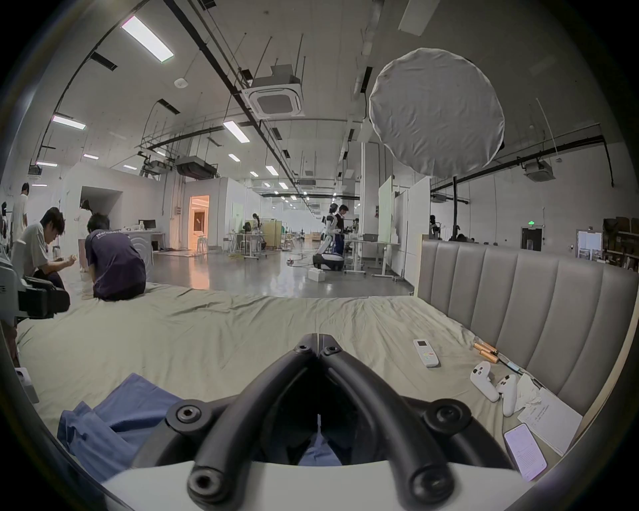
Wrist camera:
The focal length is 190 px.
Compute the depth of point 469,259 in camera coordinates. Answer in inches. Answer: Seen from the camera, point 469,259 lies at a depth of 24.1 inches.
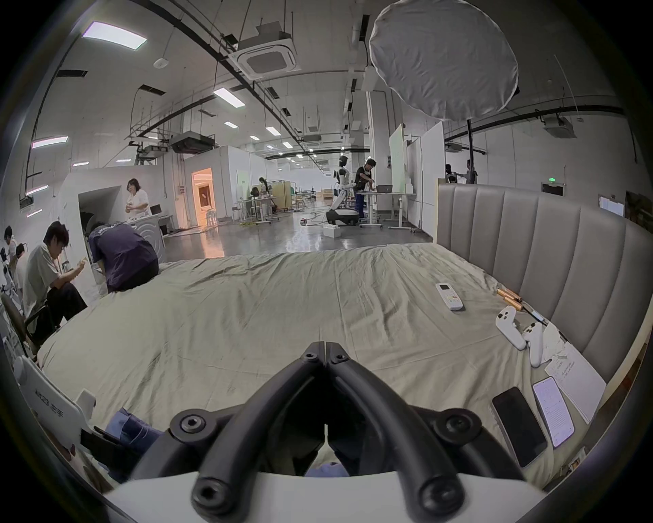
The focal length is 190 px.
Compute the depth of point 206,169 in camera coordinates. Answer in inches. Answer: Seen from the camera, point 206,169 lies at a depth of 230.0 inches.
